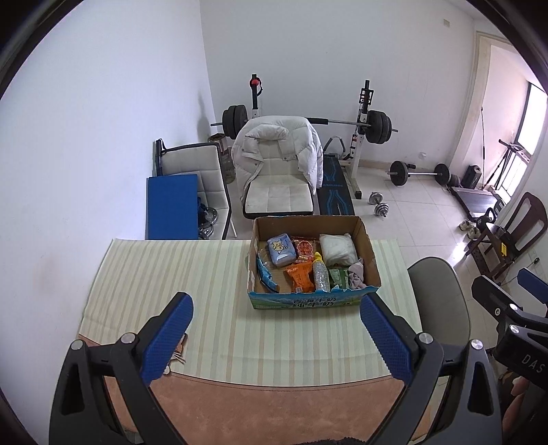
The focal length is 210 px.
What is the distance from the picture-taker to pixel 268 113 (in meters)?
1.86

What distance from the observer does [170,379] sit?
0.42 meters

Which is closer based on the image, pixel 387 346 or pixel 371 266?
pixel 387 346

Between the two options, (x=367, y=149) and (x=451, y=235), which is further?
(x=367, y=149)

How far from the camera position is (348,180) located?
207.5 centimetres

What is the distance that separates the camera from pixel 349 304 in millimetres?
541

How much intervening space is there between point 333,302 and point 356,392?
0.26 meters

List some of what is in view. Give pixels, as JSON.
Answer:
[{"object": "cardboard box", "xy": [255, 260]}]

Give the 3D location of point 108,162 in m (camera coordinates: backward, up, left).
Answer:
(-0.661, 0.304, 0.721)

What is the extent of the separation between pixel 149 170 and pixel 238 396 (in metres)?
1.14

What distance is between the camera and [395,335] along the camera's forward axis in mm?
73

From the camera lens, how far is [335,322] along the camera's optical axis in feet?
1.71

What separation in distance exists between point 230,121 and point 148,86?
811 millimetres

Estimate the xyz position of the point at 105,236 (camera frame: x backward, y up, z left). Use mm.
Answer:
(-695, -18, 733)

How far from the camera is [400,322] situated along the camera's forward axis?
0.08m

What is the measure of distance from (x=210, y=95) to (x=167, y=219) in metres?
1.45

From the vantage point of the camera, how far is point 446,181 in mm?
1968

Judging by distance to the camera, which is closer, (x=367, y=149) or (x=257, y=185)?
(x=257, y=185)
